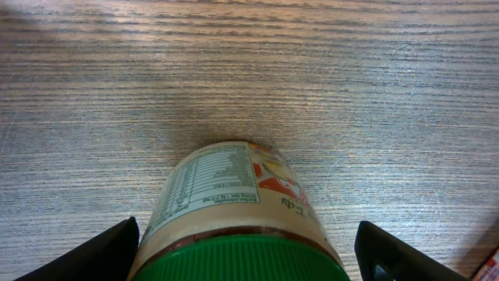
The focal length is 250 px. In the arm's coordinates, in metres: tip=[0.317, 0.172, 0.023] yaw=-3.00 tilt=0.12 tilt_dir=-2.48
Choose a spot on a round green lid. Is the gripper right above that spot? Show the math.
Round green lid: pixel (255, 257)
Spot straight below the gripper: (239, 184)
Error right in the picture ≈ -0.001 m
Error up in the picture ≈ 0.020 m (measured parallel to the ground, though from here the point appears below the landing spot)
Picture right, in the arm's axes = (cos(yaw), sin(yaw)) = (cos(-3.00), sin(-3.00)) = (-0.990, -0.141)
Picture up, in the arm's axes = (-sin(yaw), cos(yaw)) = (0.141, -0.990)
Move = error right * picture right + error up * picture up = -0.001 * (-0.990, -0.141) + 0.020 * (0.141, -0.990) = (0.004, -0.020) m
New position = tip + move = (0.317, 0.172) + (0.004, -0.020) = (0.321, 0.152) m
Distance to move = sqrt(0.004^2 + (-0.020)^2) = 0.02040 m
Lined up (within 0.02 m)? 0.02040 >= 0.02, so no
